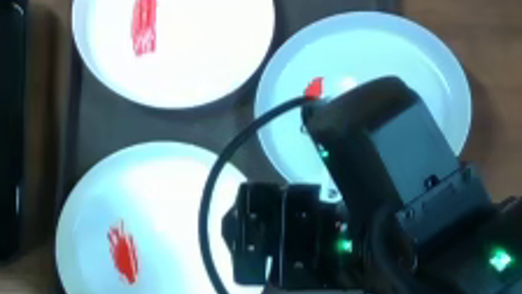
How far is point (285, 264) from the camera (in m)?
0.657
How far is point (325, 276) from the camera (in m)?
0.666
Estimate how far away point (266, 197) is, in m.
0.671
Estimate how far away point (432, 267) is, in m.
0.520
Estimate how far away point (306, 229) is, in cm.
65.9
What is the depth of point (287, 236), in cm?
65.5
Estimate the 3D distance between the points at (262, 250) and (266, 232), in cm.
1.2
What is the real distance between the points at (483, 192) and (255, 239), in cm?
16.2
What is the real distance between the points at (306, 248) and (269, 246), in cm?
2.6
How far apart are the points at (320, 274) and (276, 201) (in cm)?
5.3
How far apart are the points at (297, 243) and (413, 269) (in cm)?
11.8
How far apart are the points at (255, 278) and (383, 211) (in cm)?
13.4
